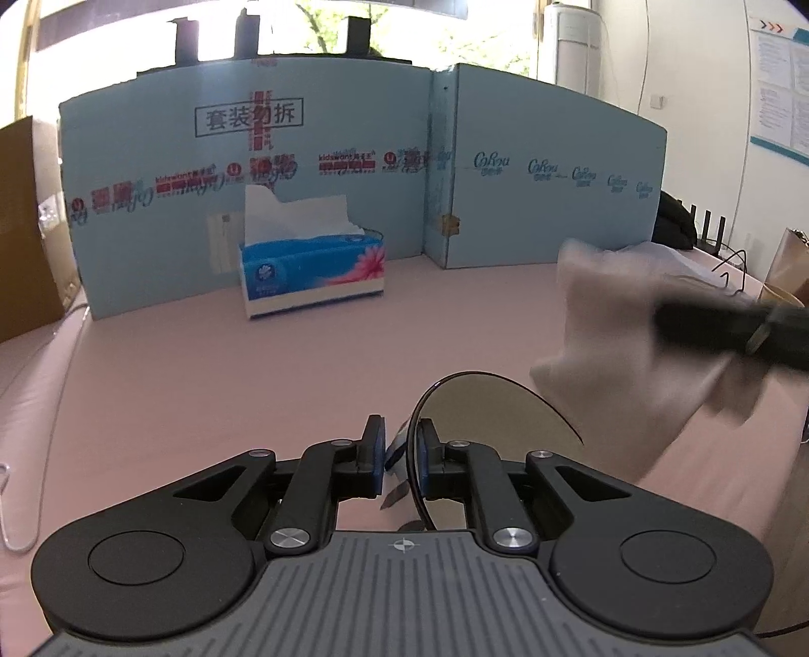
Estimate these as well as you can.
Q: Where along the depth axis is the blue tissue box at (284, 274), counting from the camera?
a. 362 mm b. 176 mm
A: a
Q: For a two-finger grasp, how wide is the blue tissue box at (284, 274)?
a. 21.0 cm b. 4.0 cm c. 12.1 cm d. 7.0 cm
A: d
